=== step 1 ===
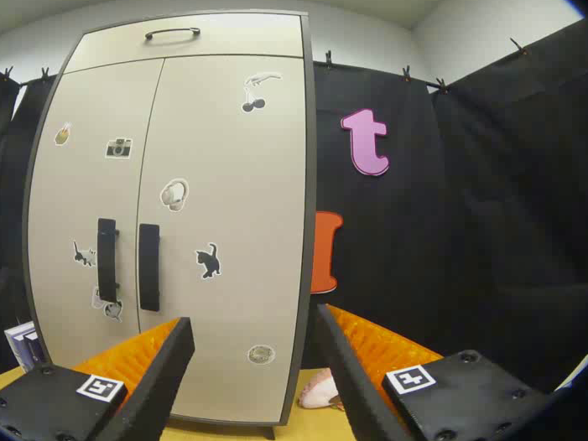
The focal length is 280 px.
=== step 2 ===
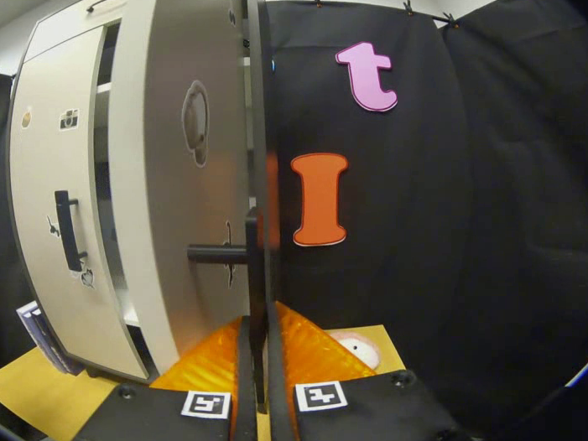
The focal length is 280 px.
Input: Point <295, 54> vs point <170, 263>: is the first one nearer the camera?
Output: No
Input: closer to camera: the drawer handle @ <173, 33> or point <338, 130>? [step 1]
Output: The drawer handle @ <173, 33>
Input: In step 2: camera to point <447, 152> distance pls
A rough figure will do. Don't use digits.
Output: Seven hundred sixty-six millimetres
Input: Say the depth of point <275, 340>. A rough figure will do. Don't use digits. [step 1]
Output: Three hundred ninety-one millimetres
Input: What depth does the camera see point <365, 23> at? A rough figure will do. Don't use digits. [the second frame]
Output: Six hundred eighty-eight millimetres
